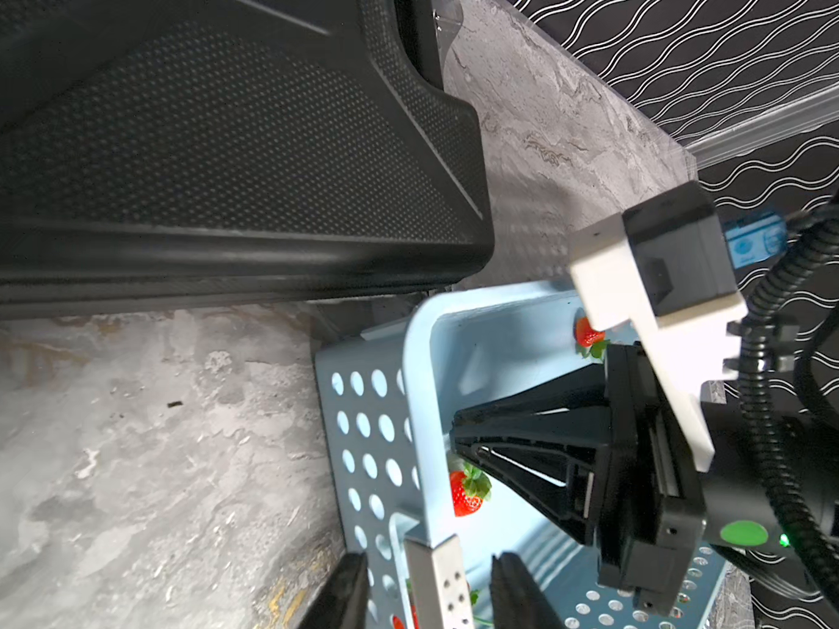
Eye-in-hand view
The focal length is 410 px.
Question: Nearest to the fingers out of the black case at (107, 156) and the strawberry at (469, 482)?
(a) the strawberry
(b) the black case
Answer: (b)

